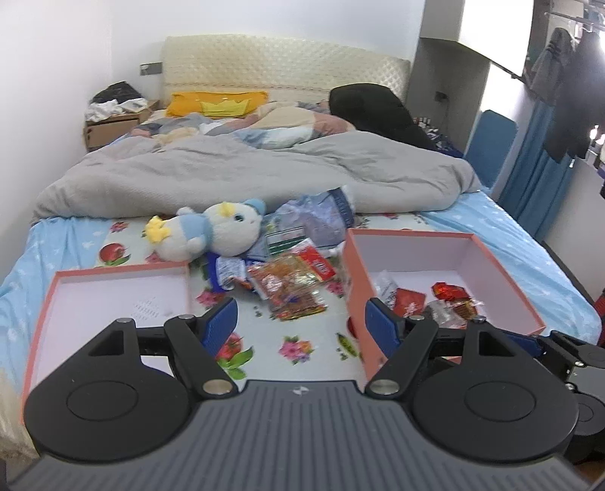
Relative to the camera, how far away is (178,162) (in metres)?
0.732

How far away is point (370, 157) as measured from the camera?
3.148ft

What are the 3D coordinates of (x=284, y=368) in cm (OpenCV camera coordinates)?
(-2.7, 20.5, 40.7)

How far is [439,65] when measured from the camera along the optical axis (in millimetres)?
1778

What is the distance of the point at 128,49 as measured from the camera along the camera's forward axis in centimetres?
142.4

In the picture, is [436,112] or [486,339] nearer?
[486,339]

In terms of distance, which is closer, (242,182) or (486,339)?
(486,339)

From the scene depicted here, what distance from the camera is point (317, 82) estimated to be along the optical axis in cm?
178.5

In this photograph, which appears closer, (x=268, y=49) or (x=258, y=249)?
(x=258, y=249)

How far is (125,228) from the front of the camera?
0.621 metres

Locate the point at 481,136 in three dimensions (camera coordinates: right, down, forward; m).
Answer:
(1.307, -0.732, 1.674)

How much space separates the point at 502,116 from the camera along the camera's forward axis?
1459mm

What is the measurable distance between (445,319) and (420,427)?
1.625ft

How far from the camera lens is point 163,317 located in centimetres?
44.2

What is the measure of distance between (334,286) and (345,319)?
86 millimetres

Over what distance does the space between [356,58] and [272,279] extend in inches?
73.37

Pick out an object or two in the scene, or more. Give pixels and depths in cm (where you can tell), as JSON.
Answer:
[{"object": "crinkly clear plastic bag", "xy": [318, 218]}, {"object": "soft blue bedsheet", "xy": [503, 241], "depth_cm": 79.8}, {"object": "shallow pink lid-like box", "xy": [49, 302]}, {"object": "clear orange snack packet", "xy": [287, 281]}]

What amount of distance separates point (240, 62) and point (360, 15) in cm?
95.2
